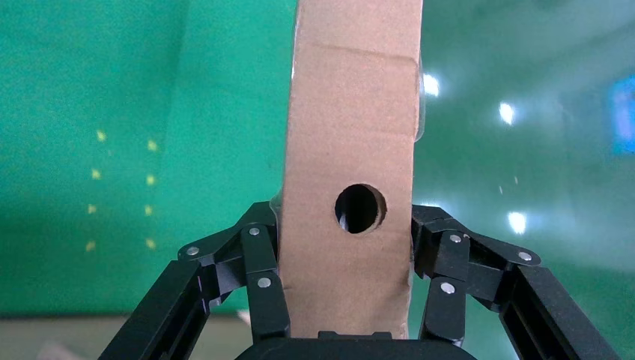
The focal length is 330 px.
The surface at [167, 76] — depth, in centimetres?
about 55.7 centimetres
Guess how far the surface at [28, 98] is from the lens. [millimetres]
about 463 millimetres
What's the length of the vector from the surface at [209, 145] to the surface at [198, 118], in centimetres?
about 5.2 centimetres
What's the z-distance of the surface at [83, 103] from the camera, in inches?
about 19.4 inches
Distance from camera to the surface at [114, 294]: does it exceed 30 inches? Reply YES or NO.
NO
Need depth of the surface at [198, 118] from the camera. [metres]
about 0.566 metres
